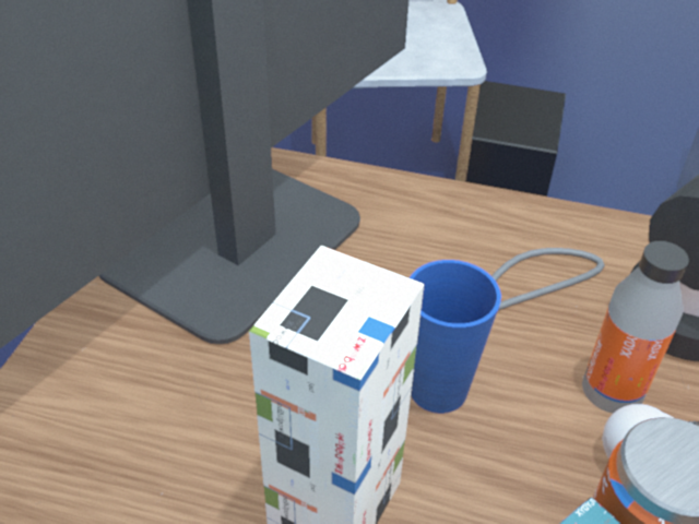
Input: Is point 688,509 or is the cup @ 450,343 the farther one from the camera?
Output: Depth comparison of point 688,509 and the cup @ 450,343: the farther is the cup @ 450,343.
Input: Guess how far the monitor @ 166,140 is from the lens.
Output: The monitor @ 166,140 is at a depth of 62.6cm.
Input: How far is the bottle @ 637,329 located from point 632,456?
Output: The segment joining the bottle @ 637,329 and point 632,456 has a length of 11.9cm.
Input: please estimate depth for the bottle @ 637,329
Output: Looking through the camera, the bottle @ 637,329 is about 57.6cm away.
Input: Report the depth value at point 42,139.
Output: The range from the camera to point 42,139 is 52.4cm.
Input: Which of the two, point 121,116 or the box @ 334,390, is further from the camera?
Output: Of point 121,116 and the box @ 334,390, the more remote from the camera is point 121,116.
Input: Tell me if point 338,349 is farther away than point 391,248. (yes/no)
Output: No.
